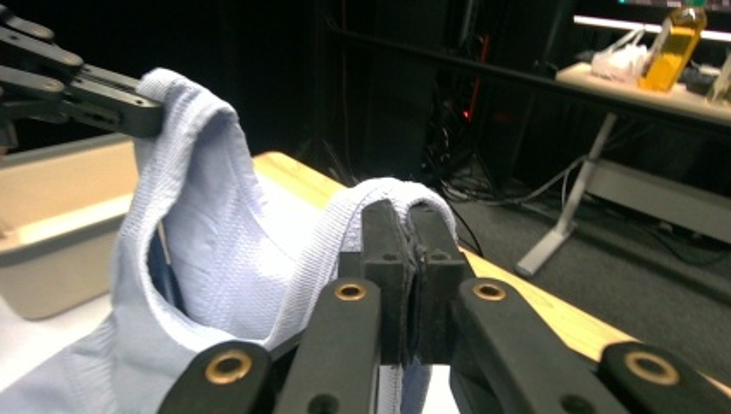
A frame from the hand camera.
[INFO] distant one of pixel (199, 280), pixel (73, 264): Pixel (73, 264).
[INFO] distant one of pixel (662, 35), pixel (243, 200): Pixel (662, 35).
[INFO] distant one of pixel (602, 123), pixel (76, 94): Pixel (602, 123).
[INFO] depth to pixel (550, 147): 1591mm.
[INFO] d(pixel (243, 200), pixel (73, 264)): 261mm.
